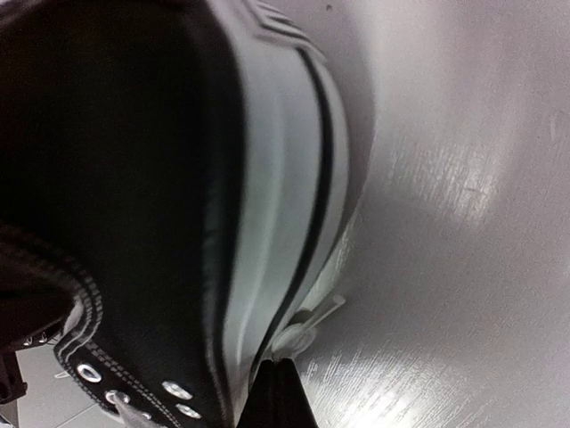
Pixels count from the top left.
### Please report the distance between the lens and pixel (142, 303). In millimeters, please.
Approximately 54 millimeters

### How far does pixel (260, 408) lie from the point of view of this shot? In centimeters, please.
Approximately 6.5 centimeters

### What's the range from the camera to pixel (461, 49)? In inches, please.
Approximately 1.5 inches

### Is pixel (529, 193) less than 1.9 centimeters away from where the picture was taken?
No

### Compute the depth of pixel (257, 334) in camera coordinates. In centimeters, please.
Approximately 6.4 centimeters

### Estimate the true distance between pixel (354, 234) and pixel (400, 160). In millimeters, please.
Approximately 20 millimeters

